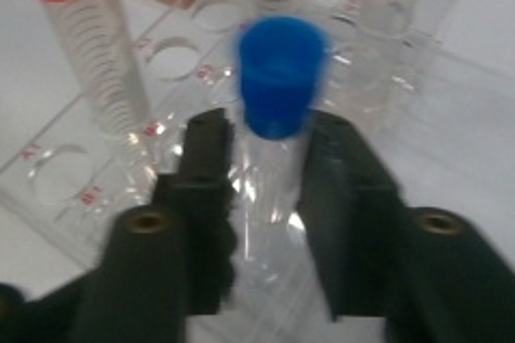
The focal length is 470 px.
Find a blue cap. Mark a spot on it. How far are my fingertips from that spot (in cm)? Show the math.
Where the fingertips would meet: pixel (255, 160), depth ≈ 11.2 cm
Blue cap: pixel (281, 44), depth ≈ 6.5 cm
Forward = object depth - fingertip depth = 6.5 - 11.2 = -4.7 cm
Right of the fingertips ≈ 0.0 cm
Down from the fingertips ≈ -2.0 cm
Distance = √(forward² + right² + down²) = √((-4.7)² + 0.0² + (-2.0)²) = 5.1 cm
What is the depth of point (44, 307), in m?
0.063
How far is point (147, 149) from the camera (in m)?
0.125
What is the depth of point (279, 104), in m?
0.067
